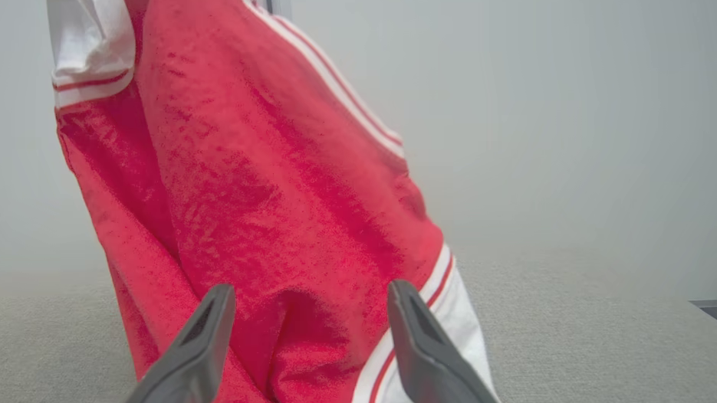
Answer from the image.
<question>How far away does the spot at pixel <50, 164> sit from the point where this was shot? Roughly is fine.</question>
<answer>About 70 cm.</answer>
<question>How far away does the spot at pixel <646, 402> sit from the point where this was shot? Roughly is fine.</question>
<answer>About 26 cm.</answer>
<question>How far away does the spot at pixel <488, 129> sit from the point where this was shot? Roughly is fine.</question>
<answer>About 75 cm.</answer>
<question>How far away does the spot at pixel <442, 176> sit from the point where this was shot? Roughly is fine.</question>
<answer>About 78 cm.</answer>
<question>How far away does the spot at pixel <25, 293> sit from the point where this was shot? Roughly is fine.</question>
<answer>About 40 cm.</answer>
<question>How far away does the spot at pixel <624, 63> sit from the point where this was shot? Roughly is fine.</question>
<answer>About 73 cm.</answer>
